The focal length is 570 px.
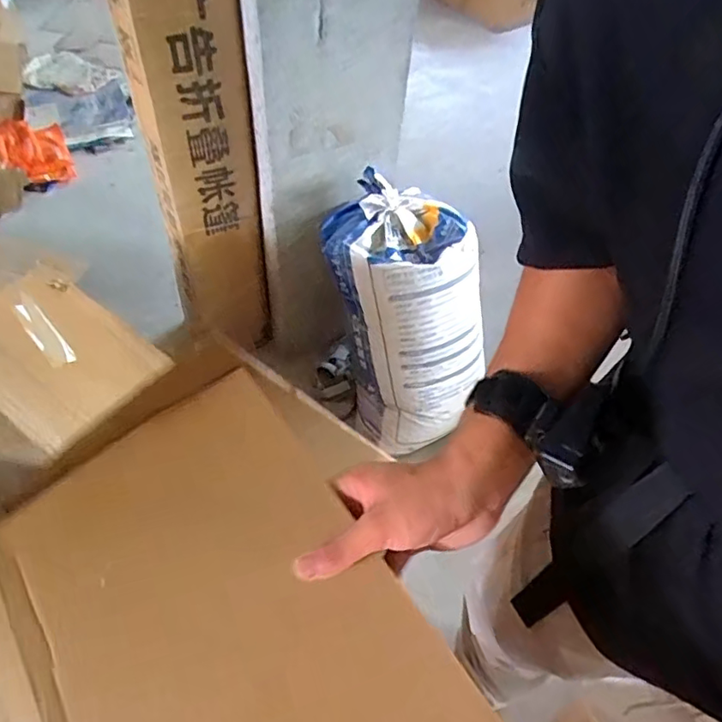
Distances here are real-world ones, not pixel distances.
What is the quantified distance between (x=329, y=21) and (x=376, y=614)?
3.591 ft

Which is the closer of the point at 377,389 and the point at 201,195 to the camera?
the point at 201,195

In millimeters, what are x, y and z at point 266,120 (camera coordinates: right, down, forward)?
(-190, -482, 1137)

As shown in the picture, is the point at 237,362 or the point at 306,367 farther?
the point at 306,367

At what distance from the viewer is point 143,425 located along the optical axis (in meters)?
0.480

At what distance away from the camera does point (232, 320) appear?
1655 mm

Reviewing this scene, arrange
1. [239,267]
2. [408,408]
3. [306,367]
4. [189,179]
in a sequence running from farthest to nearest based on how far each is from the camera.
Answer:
[306,367] → [239,267] → [408,408] → [189,179]

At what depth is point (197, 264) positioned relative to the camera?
1.451 metres

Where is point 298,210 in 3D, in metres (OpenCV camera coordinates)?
(-0.143, -0.347, 1.308)

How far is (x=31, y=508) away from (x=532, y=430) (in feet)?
1.274

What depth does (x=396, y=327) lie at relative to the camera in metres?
1.266

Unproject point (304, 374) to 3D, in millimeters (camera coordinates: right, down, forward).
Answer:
(-174, 41, 1757)

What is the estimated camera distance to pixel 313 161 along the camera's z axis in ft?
3.987

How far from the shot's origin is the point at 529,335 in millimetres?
425

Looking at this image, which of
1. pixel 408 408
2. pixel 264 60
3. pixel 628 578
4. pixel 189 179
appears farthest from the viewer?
pixel 408 408

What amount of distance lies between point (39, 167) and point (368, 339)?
58.78 inches

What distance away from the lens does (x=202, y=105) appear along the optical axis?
45.22 inches

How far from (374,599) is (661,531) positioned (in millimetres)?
215

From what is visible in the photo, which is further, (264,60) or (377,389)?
(377,389)

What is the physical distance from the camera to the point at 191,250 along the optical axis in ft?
4.611

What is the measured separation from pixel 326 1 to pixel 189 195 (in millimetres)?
485

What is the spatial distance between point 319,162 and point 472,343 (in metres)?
0.540

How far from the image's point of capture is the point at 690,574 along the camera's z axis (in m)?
0.401
